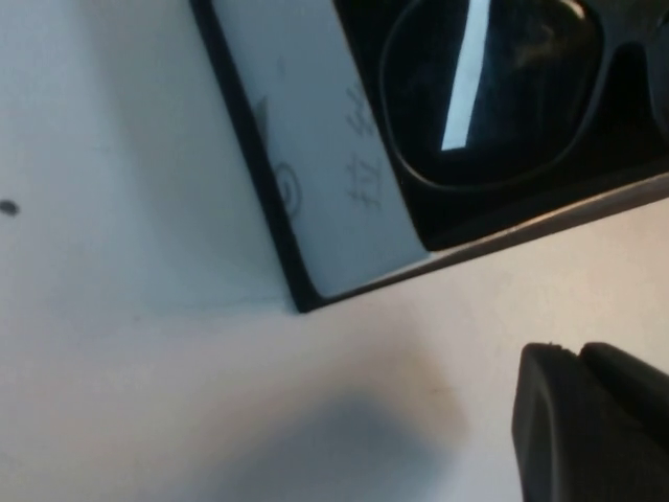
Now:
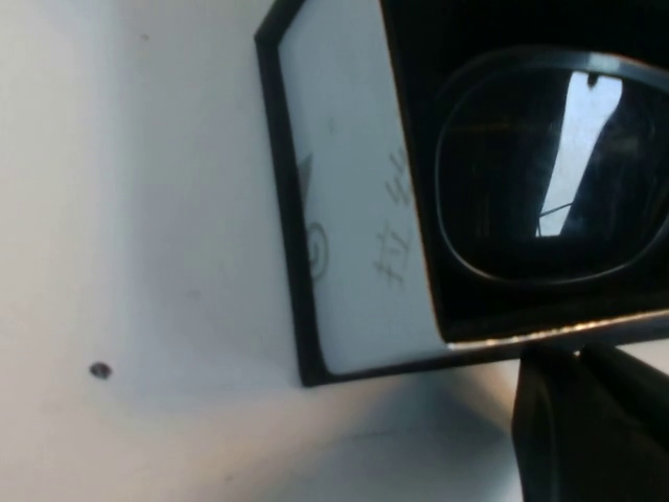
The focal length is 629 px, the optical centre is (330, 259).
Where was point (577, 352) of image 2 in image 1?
on the gripper
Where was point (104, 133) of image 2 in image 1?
out of view
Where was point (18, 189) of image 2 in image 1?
out of view
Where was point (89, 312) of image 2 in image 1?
out of view
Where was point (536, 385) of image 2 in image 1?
on the gripper
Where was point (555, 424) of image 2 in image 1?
on the gripper
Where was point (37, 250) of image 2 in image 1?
out of view
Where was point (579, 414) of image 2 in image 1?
on the gripper
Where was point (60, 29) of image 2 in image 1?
out of view
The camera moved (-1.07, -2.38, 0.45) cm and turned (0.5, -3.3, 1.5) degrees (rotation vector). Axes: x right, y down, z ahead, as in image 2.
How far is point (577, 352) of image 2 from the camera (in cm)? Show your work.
In image 1: it moves with the camera, so can't triangulate
Estimated depth ≈ 11.0 cm
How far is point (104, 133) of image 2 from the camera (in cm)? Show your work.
In image 1: out of view, so can't triangulate
Estimated depth ≈ 10.9 cm
